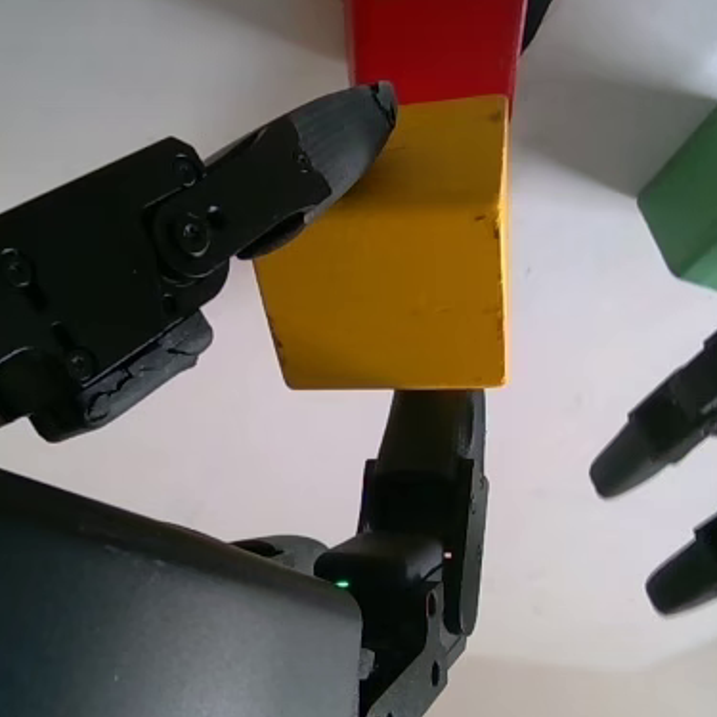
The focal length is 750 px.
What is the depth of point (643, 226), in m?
0.32
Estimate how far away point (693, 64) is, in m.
0.26
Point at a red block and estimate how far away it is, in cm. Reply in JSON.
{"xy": [433, 14], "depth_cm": 19.6}
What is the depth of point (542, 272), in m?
0.34
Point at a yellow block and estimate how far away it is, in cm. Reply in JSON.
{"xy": [369, 262], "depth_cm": 12.9}
